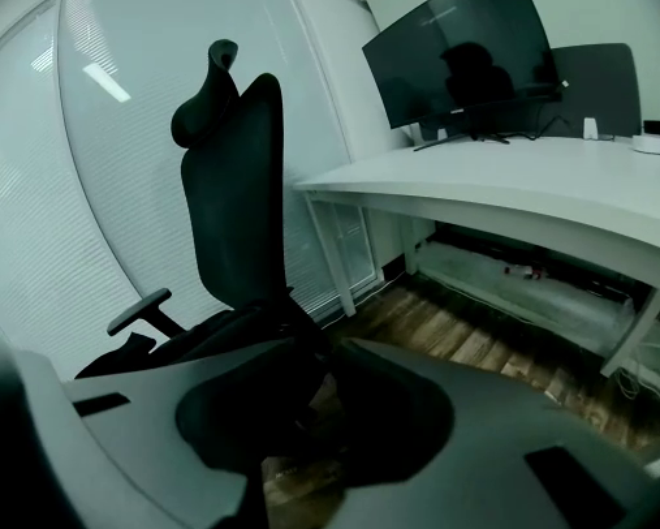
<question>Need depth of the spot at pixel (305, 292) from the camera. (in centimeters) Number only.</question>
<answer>108.6</answer>
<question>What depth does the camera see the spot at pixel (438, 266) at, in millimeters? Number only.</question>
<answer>1221</answer>
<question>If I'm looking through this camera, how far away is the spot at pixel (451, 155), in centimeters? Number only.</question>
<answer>39.5</answer>
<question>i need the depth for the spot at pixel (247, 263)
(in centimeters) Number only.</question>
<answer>41.5</answer>
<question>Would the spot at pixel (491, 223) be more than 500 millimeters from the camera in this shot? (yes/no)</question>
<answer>no</answer>
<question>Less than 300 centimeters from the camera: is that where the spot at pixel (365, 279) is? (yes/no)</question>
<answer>yes</answer>
